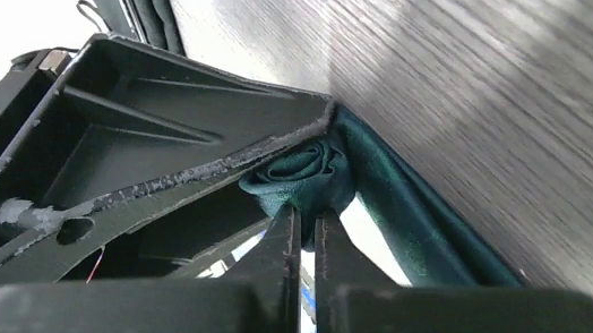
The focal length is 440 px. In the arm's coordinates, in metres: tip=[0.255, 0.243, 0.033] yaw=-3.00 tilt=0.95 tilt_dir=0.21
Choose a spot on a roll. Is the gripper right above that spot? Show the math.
Roll: at (298, 174)
Going straight down, the gripper lands at: (351, 191)
Gap right in the picture ~ -0.006 m
Gap up in the picture ~ 0.017 m
Picture right, in the arm's axes = (cos(yaw), sin(yaw)) = (cos(-3.00), sin(-3.00)) = (-0.990, -0.141)
Picture up, in the arm's axes = (-sin(yaw), cos(yaw)) = (0.141, -0.990)
Move = gap right * picture right + gap up * picture up = -0.006 * (-0.990, -0.141) + 0.017 * (0.141, -0.990) = (0.008, -0.016) m
Goal = tip + move = (0.255, 0.243) + (0.008, -0.016) = (0.263, 0.227) m
Distance to move = sqrt(0.008**2 + (-0.016)**2) = 0.018 m
Lined up (within 0.02 m)? 0.018 < 0.02, so yes
